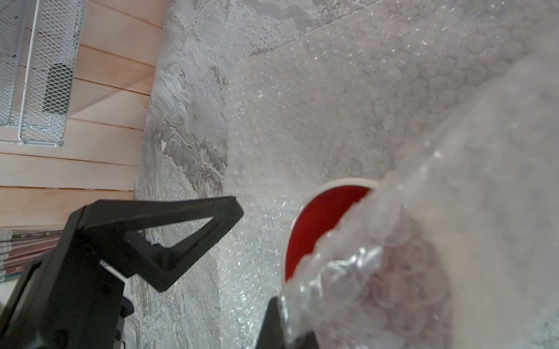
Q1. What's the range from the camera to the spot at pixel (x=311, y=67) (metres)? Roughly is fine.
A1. Looks like 0.26 metres.

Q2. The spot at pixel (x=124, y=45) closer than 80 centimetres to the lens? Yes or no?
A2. yes

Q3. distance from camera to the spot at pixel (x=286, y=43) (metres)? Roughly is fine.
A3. The spot at pixel (x=286, y=43) sits about 0.29 metres away.

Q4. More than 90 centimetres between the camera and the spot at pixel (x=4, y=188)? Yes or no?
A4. no

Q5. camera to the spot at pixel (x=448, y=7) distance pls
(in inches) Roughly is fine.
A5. Its depth is about 7 inches.

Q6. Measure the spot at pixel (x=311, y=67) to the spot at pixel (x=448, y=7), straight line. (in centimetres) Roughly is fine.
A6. About 12 centimetres.

